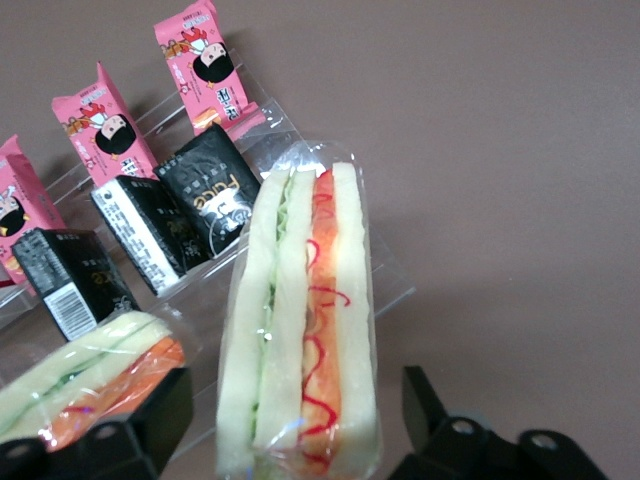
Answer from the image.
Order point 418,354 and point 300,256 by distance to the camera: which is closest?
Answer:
Point 300,256.
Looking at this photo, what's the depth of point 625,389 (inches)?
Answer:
About 13.7in.
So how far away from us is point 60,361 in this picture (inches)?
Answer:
About 7.1in.
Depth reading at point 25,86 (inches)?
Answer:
About 15.0in.
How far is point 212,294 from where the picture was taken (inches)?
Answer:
About 9.3in.
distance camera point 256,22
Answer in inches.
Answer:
About 14.5in.
